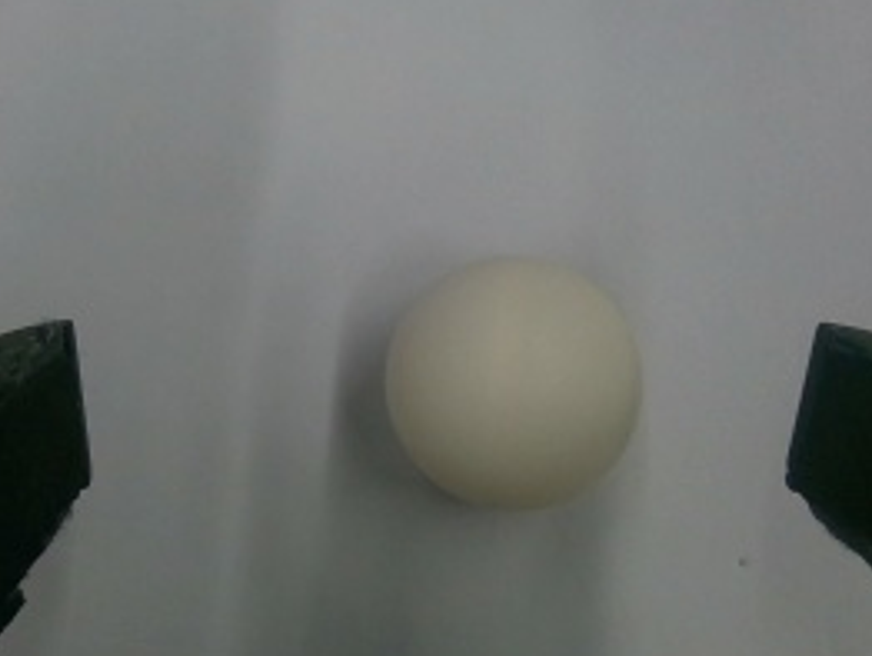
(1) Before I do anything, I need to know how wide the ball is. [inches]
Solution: 1.5 inches
